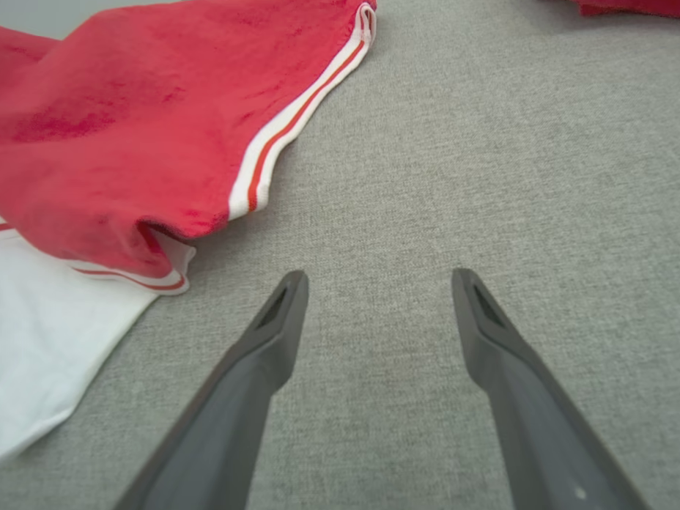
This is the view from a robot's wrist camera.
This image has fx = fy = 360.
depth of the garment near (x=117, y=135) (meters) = 0.18
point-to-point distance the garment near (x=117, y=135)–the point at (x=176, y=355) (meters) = 0.11
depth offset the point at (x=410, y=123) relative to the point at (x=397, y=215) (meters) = 0.03
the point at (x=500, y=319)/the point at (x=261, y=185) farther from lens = point at (x=261, y=185)
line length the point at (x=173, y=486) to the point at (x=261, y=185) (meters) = 0.11
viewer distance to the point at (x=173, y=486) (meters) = 0.05
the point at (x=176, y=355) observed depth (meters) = 0.14
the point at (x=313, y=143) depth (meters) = 0.18
